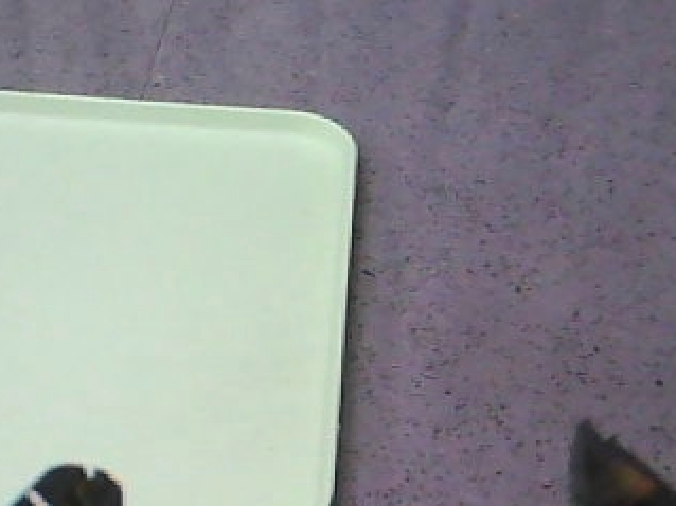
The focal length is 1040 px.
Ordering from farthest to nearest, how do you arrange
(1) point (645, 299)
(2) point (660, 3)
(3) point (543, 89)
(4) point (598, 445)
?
(2) point (660, 3)
(3) point (543, 89)
(1) point (645, 299)
(4) point (598, 445)

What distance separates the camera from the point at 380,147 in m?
0.524

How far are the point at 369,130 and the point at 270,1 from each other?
15.1 centimetres

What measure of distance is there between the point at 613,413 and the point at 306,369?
4.59 inches

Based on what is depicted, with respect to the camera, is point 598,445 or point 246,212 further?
point 246,212

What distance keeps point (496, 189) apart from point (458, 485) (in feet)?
0.581

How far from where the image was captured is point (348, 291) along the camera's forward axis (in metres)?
0.439

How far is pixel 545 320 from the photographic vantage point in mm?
432

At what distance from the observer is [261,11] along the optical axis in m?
0.627

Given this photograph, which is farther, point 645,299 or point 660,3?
point 660,3

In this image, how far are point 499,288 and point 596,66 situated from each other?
0.207 meters

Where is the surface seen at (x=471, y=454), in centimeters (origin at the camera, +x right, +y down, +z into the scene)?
(4.8, 7.2, 37.7)

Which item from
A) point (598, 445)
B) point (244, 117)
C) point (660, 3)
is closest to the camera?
point (598, 445)

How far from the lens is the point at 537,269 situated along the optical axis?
0.456 meters

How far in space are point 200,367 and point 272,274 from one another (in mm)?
61

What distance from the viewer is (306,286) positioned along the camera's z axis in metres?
0.438

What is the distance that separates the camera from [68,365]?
1.301ft

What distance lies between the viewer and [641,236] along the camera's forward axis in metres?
0.477

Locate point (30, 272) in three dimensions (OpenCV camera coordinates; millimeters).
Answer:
(-128, 8, 434)

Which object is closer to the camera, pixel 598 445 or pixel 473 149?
pixel 598 445

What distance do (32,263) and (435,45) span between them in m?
0.278

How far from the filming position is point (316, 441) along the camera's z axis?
0.374 meters

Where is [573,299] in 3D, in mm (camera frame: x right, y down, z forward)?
(99, 20, 443)
